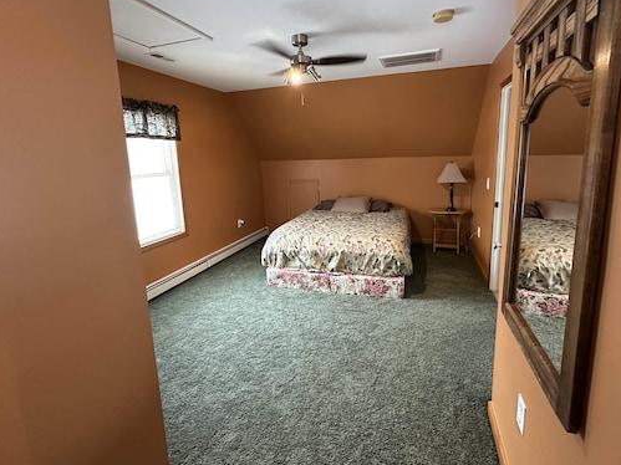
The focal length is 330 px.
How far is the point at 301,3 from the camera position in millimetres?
1872

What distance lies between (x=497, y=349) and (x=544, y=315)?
67 centimetres

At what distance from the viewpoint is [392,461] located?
166 centimetres

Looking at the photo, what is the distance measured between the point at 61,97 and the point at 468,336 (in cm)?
286

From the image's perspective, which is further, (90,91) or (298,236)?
(298,236)

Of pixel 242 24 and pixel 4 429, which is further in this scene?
pixel 242 24

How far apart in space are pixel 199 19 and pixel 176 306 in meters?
2.54

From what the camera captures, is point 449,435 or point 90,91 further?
point 449,435

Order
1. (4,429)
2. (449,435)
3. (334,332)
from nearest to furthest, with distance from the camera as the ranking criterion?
(4,429) → (449,435) → (334,332)

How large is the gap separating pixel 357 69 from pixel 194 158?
217 centimetres

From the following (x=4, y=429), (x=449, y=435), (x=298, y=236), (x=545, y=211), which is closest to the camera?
(x=4, y=429)

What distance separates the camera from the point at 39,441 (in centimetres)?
101

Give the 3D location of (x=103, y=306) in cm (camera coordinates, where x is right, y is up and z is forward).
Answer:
(-72, -25, 117)

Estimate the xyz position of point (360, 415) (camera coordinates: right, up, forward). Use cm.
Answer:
(28, -102, 194)

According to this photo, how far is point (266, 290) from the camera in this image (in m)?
3.62

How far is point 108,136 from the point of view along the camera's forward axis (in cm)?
113

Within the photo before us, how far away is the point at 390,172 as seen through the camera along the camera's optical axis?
16.6 ft

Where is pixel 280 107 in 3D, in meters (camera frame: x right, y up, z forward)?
(-0.41, 1.74, 4.44)

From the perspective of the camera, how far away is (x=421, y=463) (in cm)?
165

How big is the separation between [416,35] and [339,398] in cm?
264

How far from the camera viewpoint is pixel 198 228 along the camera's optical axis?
411cm

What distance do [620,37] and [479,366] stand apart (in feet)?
7.03

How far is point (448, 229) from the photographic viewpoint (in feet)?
15.6
